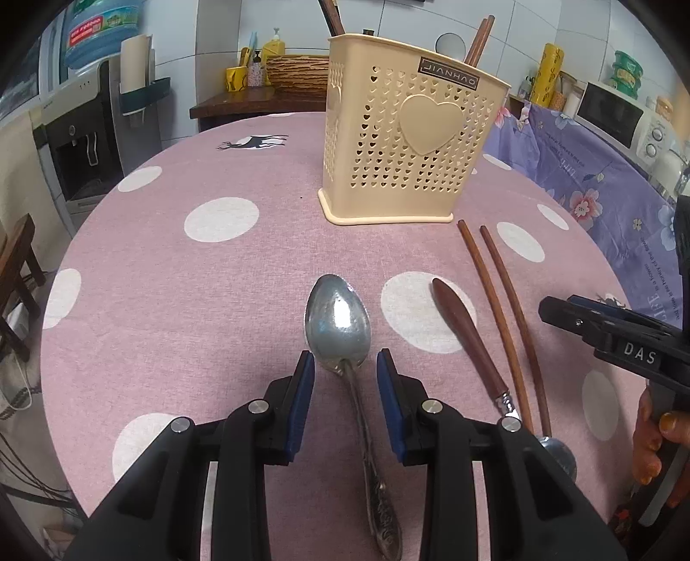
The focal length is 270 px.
Pixel (480, 471) is how far from the camera? (in m) Tell me briefly.
0.106 m from the camera.
Less than 0.11 m from the camera: is that where pixel (264, 268) is? Return a boolean.
False
Tell me the distance between pixel (312, 304) and pixel (264, 268). (in m) Tell me briefly.
About 0.059 m apart.
When you look at this photo, can you tell me which of the two, pixel (312, 304) or pixel (316, 208), is positioned farther away from the camera that took it? Tell me briefly.
The more distant is pixel (316, 208).
Could you estimate how far pixel (205, 97) is from the camera? (in m) Tell me briefly.
Roughly 0.623 m from the viewpoint.
